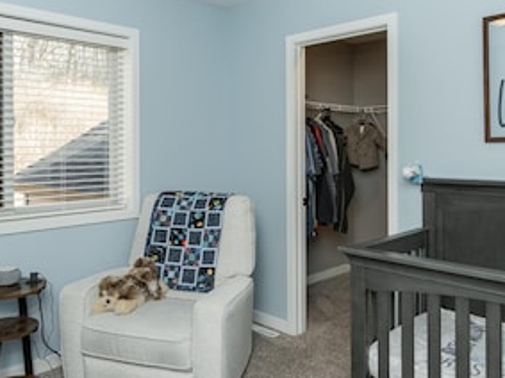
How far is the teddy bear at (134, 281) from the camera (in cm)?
245.3
